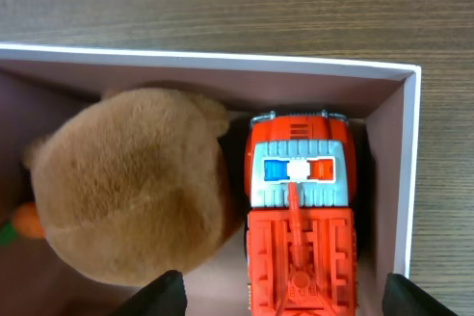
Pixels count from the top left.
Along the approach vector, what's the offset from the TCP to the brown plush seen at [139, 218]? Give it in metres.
0.033 metres
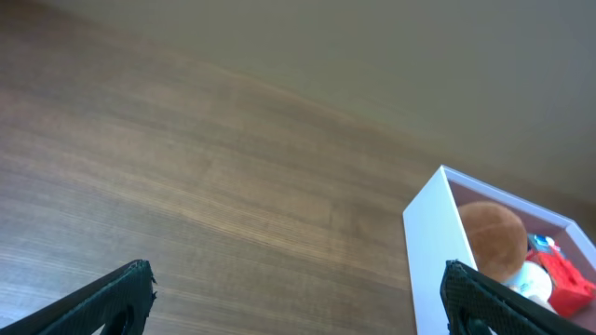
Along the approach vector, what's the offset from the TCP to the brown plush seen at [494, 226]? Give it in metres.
0.202 metres
